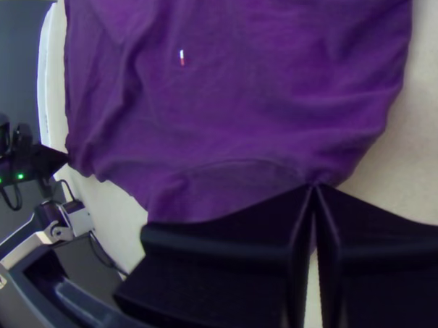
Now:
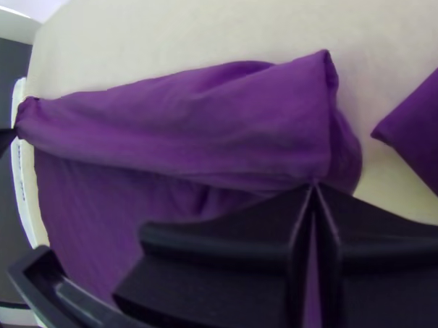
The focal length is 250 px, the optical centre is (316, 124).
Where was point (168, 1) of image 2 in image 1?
out of view
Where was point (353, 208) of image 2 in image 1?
on the gripper
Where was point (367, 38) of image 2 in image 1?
out of view
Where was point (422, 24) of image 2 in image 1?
out of view
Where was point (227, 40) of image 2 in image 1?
out of view
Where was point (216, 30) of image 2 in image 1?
out of view
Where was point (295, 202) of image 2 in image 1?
on the gripper
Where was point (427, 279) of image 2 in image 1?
on the gripper
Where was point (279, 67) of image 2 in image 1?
out of view
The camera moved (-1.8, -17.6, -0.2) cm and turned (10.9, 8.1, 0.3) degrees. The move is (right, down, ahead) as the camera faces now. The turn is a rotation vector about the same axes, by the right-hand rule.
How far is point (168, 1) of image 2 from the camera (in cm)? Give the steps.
Same point in image 1: out of view, so can't triangulate
Estimated depth ≈ 17.8 cm
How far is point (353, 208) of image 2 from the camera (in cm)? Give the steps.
Same point in image 1: it moves with the camera, so can't triangulate
Estimated depth ≈ 6.6 cm
